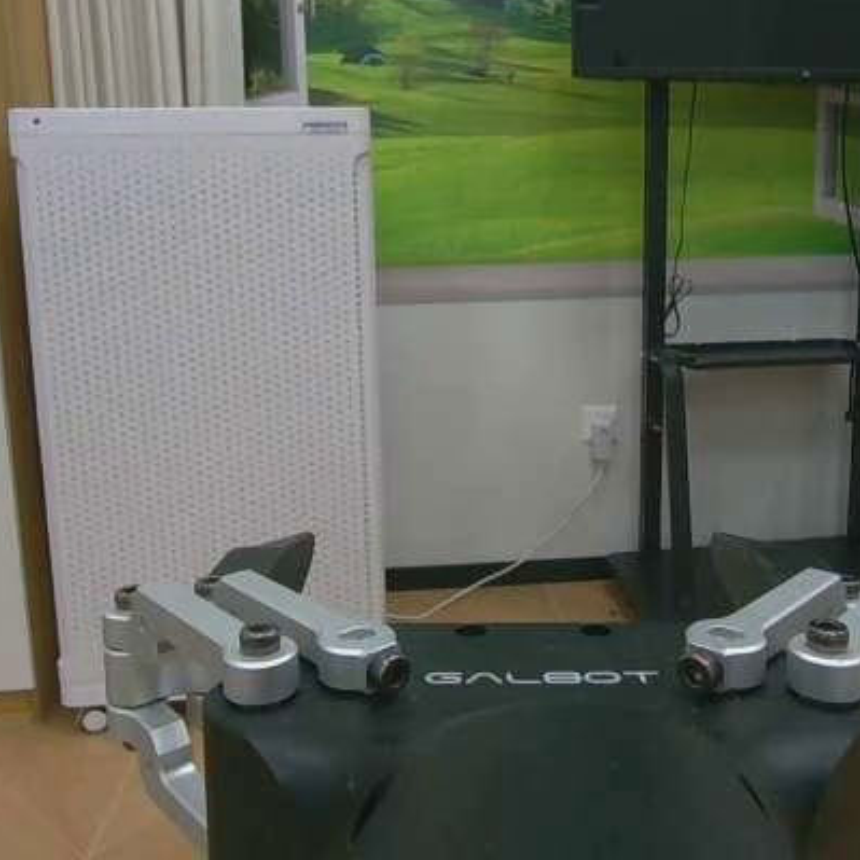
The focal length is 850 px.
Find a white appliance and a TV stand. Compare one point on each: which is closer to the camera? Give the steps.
White appliance: at (199, 395), depth ≈ 139.6 cm
TV stand: at (774, 354), depth ≈ 176.9 cm
Depths: 139.6 < 176.9
Answer: white appliance
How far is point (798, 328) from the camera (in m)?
2.03
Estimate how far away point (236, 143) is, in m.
1.34
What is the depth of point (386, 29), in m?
1.82
